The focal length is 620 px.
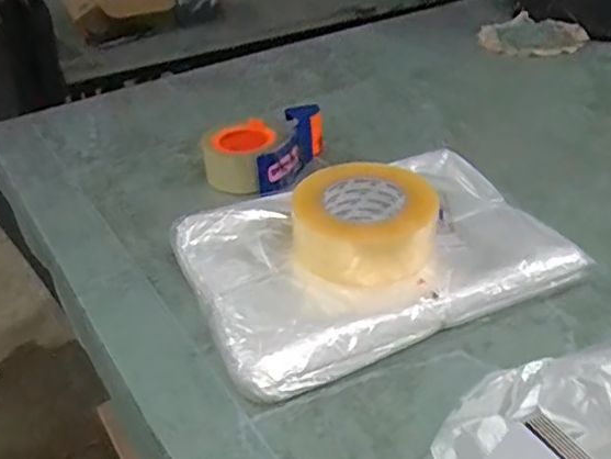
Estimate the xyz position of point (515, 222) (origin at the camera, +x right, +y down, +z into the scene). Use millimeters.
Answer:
(211, -7, 633)

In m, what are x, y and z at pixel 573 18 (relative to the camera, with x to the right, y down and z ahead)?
(0.522, -0.412, 1.227)

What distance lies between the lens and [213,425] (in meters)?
0.480

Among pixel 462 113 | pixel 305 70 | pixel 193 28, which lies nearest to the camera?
pixel 462 113

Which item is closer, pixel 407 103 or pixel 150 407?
pixel 150 407

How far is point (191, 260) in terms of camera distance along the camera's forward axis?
59.9cm

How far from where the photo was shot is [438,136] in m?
0.872

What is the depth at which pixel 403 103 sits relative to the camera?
40.13 inches

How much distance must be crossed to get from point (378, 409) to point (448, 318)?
10.3 centimetres

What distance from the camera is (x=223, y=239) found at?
1.990 feet

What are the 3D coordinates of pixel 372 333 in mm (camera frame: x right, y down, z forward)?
(55, 85, 514)

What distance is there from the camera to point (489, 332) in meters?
0.542

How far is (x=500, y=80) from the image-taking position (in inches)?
42.99

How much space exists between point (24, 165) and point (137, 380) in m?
0.541

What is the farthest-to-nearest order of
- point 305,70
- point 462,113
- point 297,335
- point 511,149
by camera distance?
point 305,70
point 462,113
point 511,149
point 297,335

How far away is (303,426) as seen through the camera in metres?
0.468

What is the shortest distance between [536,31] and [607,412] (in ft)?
3.344

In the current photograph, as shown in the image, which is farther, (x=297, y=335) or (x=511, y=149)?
(x=511, y=149)

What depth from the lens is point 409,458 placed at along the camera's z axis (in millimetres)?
448

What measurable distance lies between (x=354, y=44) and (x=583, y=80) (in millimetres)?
411

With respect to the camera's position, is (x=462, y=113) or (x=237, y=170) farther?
(x=462, y=113)

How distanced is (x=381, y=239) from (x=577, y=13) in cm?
91.2

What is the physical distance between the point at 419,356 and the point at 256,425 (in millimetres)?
147
